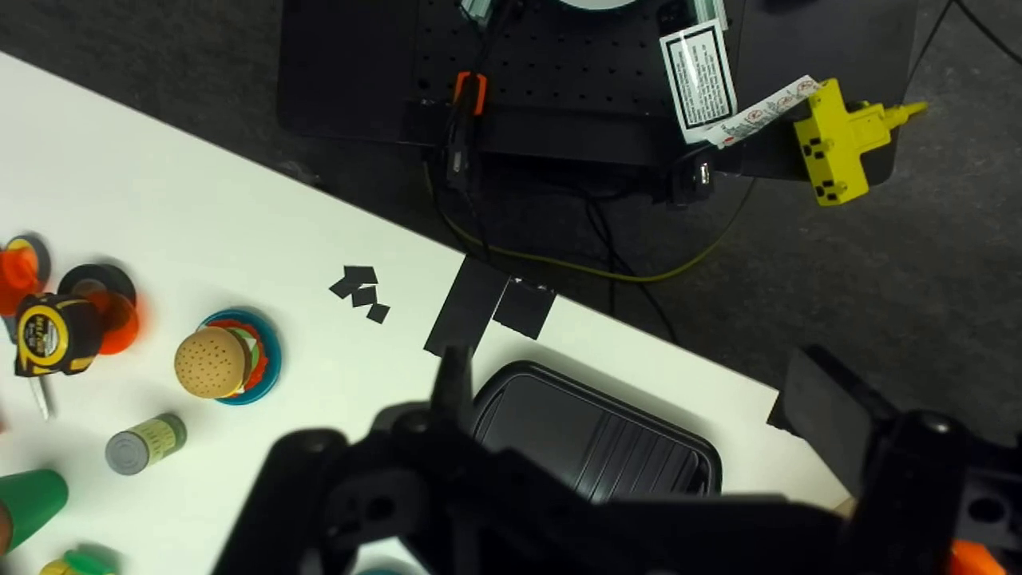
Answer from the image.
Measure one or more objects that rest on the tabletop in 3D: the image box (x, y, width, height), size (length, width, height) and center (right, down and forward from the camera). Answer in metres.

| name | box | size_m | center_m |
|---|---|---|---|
| small tin can | [105, 413, 82, 62] | [0.045, 0.042, 0.063] | [-0.364, 0.157, 0.595] |

